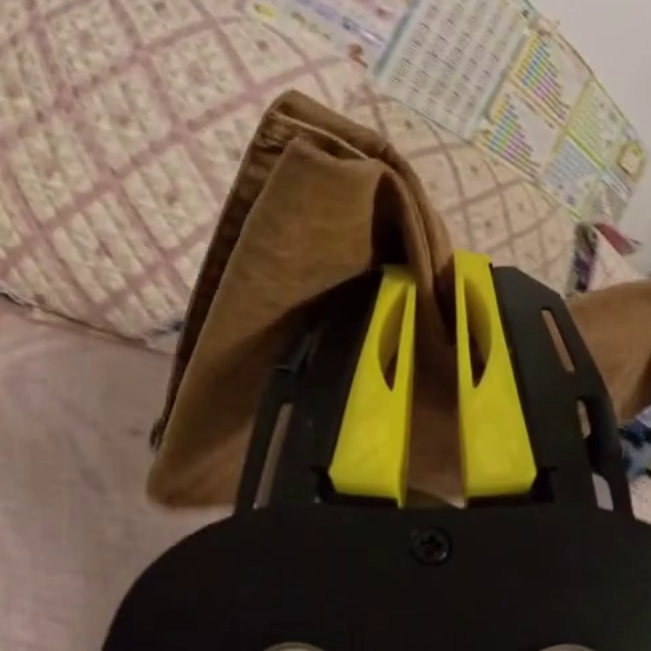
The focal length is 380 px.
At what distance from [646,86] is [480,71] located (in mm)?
1658

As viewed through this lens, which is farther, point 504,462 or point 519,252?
point 519,252

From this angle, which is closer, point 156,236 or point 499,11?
point 156,236

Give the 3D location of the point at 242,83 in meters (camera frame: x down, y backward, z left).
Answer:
(-0.655, -0.925, 0.275)

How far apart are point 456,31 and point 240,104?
4.044ft

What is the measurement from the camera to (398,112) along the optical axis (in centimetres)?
116.5

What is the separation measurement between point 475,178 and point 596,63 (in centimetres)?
154.0

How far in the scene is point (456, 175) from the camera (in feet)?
4.28

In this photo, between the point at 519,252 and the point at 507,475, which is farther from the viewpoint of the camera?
the point at 519,252

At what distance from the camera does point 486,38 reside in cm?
140.2

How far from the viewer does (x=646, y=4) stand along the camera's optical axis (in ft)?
4.12

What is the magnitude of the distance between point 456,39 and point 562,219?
109.6 cm

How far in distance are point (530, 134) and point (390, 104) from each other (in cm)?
129.9

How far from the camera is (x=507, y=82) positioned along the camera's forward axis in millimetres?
1591

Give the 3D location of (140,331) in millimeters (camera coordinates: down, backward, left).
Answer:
(31, -989, 503)

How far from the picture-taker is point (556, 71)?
5.172ft

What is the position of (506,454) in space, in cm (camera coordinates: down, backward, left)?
(2.6, -6.5, -3.3)

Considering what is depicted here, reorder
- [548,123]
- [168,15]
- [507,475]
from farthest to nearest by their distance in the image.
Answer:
[548,123]
[168,15]
[507,475]

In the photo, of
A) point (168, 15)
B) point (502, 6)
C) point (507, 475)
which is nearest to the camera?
point (507, 475)

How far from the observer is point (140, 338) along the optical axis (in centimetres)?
97.2

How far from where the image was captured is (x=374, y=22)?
123.3cm

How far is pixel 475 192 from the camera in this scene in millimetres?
1357

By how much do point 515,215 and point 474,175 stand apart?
0.32m
